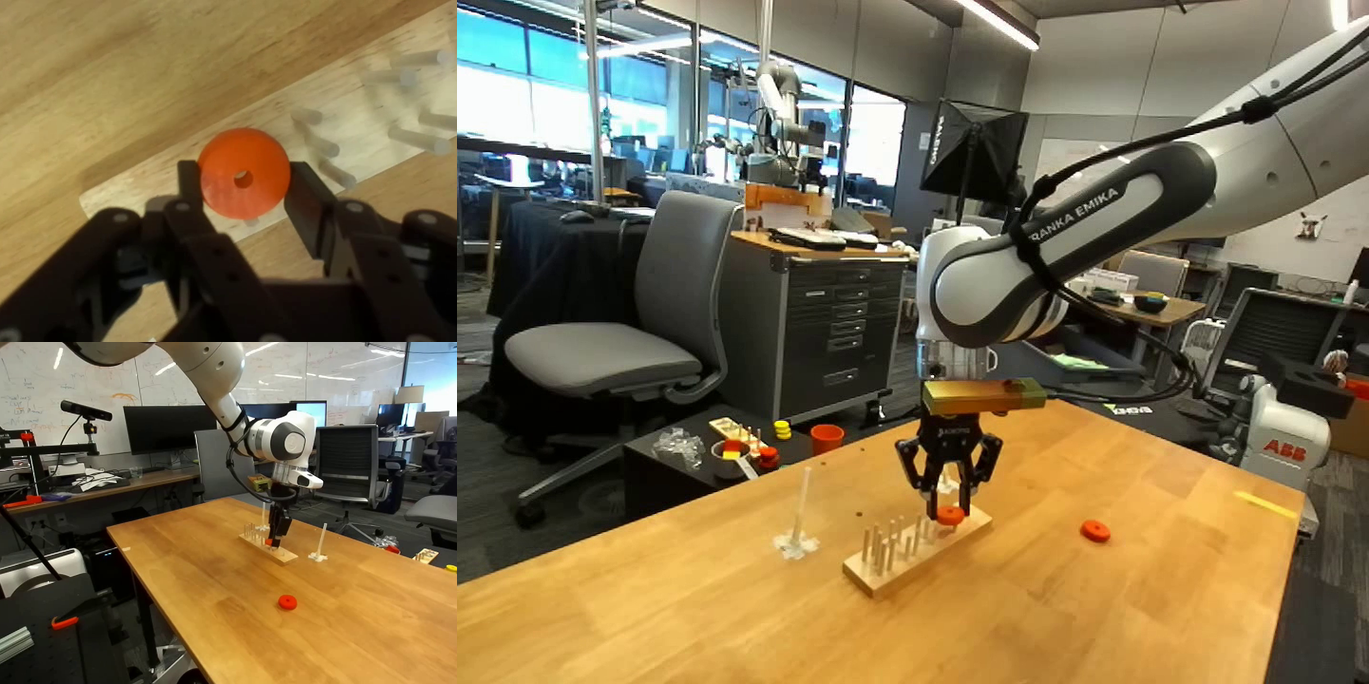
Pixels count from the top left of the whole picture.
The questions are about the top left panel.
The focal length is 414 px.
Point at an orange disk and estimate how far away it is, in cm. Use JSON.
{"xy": [244, 156], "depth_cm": 15.8}
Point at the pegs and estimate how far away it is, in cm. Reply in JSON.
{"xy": [453, 123], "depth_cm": 17.2}
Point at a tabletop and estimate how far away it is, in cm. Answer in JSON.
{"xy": [2, 20], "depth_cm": 19.8}
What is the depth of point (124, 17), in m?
0.20
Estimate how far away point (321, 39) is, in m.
0.19
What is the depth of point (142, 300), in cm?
21.1
